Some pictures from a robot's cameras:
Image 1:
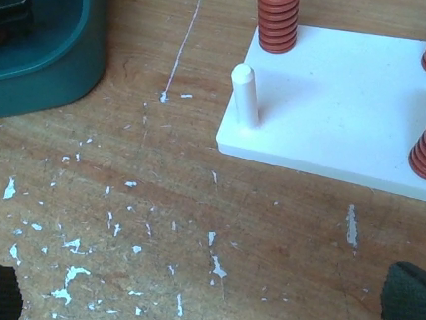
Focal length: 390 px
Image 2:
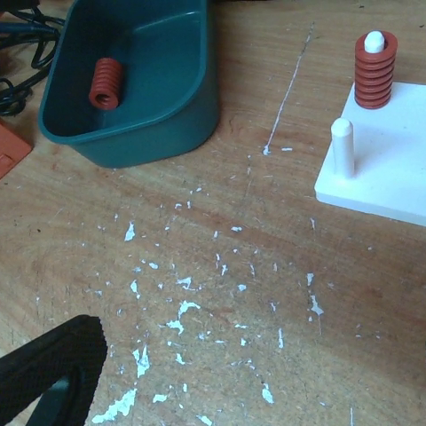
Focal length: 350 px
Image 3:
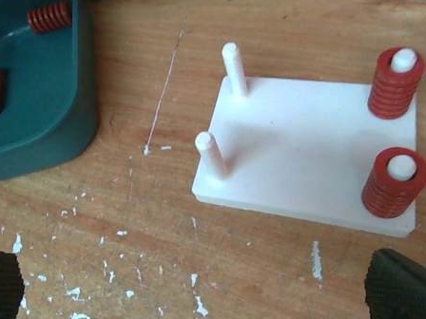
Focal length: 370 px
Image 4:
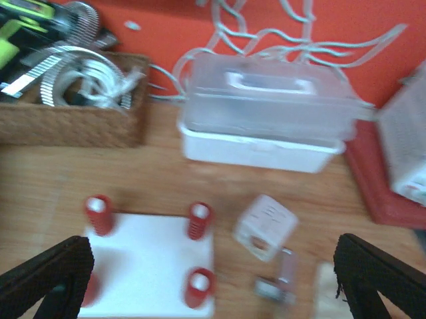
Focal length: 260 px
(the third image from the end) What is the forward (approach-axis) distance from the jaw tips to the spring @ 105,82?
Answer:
Roughly 320 millimeters.
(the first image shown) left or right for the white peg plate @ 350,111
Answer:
Right.
